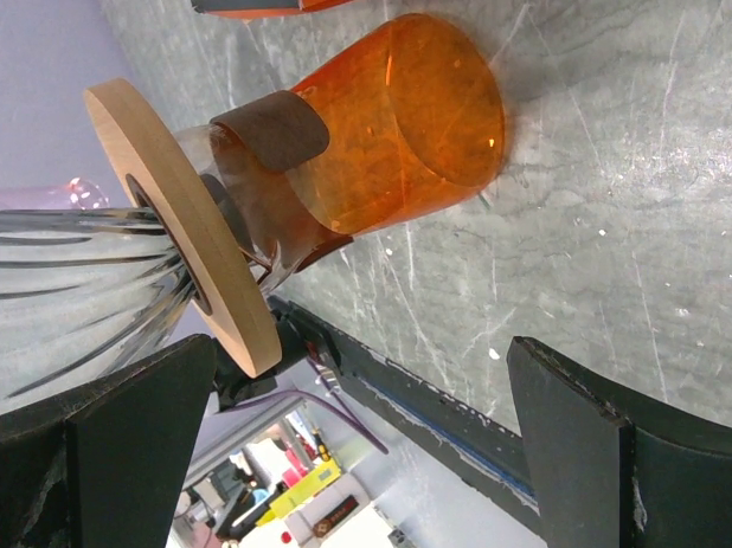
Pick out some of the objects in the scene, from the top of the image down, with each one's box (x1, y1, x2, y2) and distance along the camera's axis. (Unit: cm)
- orange plastic object: [287, 14, 506, 234], 20.0 cm
- orange glass carafe: [176, 14, 505, 294], 20.0 cm
- wooden ring: [84, 78, 282, 376], 14.1 cm
- yellow box: [257, 459, 341, 526], 114.6 cm

